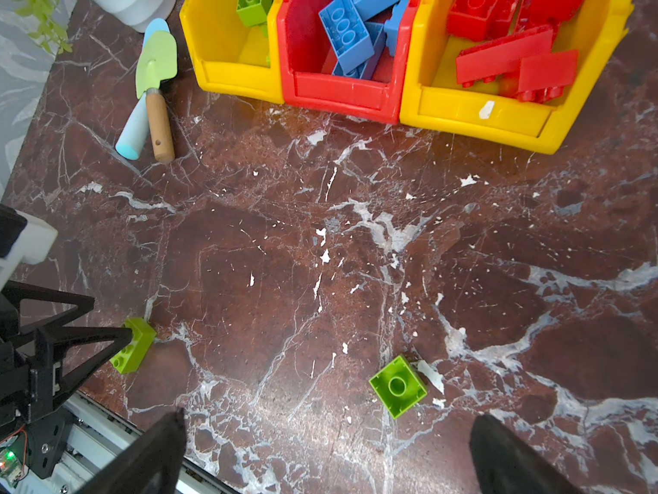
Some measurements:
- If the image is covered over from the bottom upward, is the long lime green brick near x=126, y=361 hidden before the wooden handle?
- yes
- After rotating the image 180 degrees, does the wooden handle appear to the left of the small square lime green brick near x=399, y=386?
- no
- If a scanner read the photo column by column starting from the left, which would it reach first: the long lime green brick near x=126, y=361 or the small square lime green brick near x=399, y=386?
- the long lime green brick
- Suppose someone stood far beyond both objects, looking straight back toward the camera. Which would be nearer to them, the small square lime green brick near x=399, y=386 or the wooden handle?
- the wooden handle
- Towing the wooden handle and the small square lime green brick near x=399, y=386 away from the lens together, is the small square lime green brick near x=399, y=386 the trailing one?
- yes
